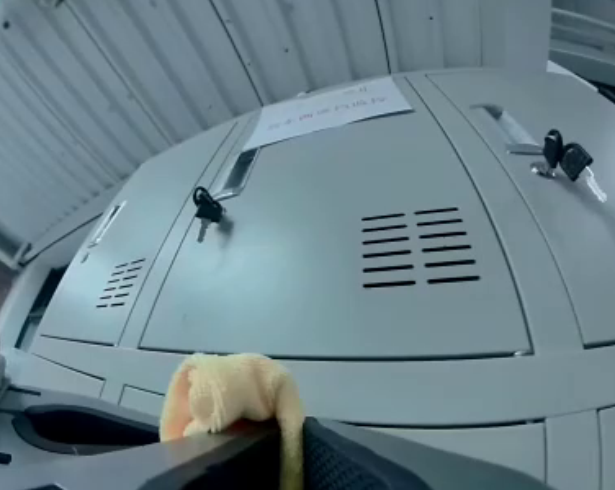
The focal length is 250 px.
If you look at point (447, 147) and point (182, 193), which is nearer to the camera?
point (447, 147)

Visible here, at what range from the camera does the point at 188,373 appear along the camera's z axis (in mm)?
90

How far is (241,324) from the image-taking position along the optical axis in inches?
5.76

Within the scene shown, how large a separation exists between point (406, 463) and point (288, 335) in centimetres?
9.0

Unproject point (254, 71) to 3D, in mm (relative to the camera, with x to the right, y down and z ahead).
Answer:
(-283, -1007, 1303)

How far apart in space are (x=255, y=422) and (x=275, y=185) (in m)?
0.20

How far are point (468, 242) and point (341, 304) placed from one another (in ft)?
0.28

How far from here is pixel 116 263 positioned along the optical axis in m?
0.26

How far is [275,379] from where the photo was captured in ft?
0.30

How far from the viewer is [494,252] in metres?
0.13

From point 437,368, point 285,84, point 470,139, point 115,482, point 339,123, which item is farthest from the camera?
point 285,84

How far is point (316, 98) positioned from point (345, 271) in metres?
0.35

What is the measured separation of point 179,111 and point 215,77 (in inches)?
13.99

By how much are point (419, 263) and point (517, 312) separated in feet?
0.19

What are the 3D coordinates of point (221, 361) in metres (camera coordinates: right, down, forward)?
(-0.036, 0.048, 0.091)

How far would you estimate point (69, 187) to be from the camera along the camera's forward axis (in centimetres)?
191.7

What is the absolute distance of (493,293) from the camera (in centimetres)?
11.3

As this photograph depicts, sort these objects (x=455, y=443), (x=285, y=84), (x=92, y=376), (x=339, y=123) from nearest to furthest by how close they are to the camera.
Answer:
(x=455, y=443), (x=92, y=376), (x=339, y=123), (x=285, y=84)

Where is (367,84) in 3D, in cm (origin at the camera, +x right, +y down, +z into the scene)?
(9.5, -25.8, 37.0)

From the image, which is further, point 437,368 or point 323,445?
point 437,368

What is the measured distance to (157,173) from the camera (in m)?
0.42

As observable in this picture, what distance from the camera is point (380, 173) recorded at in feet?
0.67

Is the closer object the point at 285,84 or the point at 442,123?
the point at 442,123
